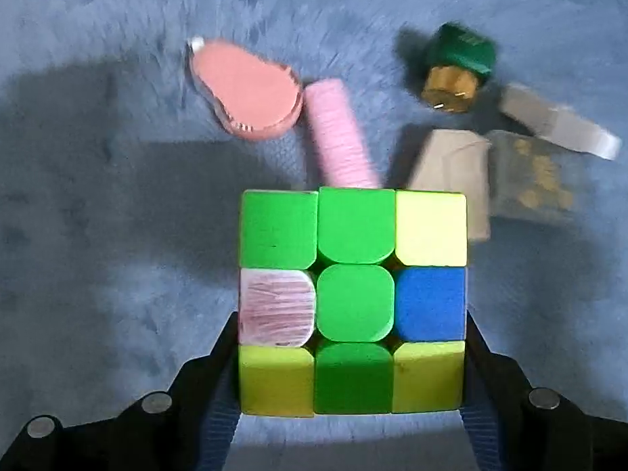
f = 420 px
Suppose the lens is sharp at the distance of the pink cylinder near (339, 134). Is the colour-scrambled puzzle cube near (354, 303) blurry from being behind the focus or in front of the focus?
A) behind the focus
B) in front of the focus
B

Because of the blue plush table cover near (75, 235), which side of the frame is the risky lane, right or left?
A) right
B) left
B

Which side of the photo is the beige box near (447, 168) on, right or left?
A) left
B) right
B

